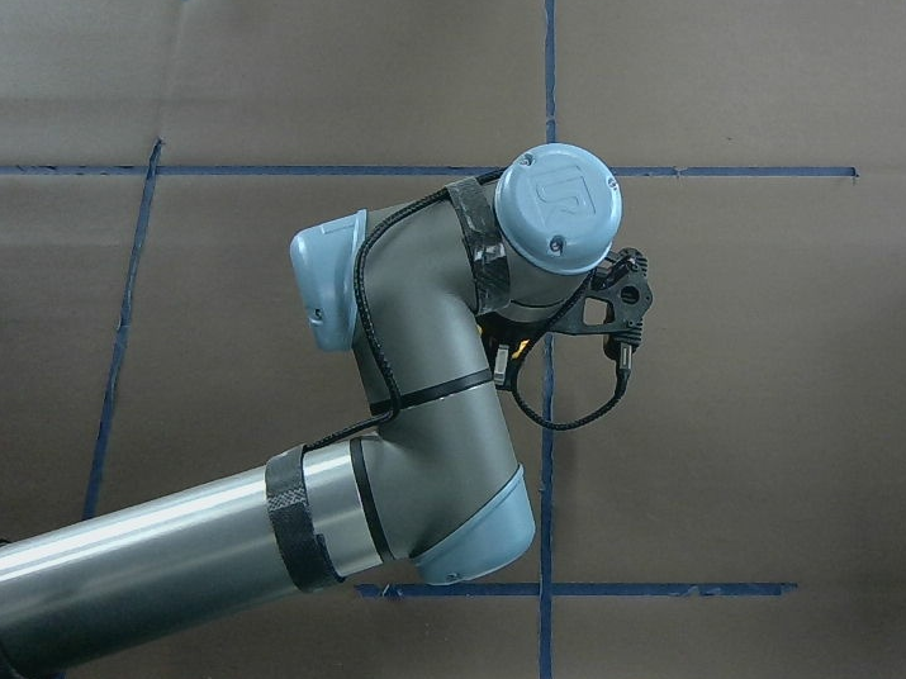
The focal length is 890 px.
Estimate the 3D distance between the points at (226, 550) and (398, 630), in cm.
31.4
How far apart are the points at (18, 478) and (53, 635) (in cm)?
40.0
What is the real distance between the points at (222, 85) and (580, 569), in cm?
61.1
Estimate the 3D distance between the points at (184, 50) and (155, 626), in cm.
66.3
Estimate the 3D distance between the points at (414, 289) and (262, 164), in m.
0.47
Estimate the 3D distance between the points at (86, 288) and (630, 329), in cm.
54.2
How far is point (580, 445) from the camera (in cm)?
79.8
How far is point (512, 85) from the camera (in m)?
0.93
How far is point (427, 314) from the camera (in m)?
0.51
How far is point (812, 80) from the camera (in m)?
0.94
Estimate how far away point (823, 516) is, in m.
0.78
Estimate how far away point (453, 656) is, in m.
0.74
